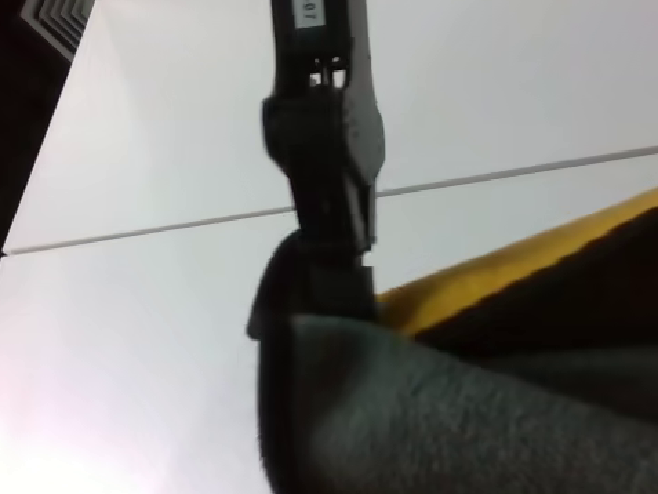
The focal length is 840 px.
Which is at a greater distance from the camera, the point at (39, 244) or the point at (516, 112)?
point at (39, 244)
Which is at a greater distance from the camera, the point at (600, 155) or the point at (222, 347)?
point at (222, 347)
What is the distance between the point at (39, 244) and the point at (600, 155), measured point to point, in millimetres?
557
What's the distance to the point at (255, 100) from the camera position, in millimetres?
784
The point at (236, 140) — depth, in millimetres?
774
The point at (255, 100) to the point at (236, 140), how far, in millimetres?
43
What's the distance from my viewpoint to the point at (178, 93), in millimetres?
847
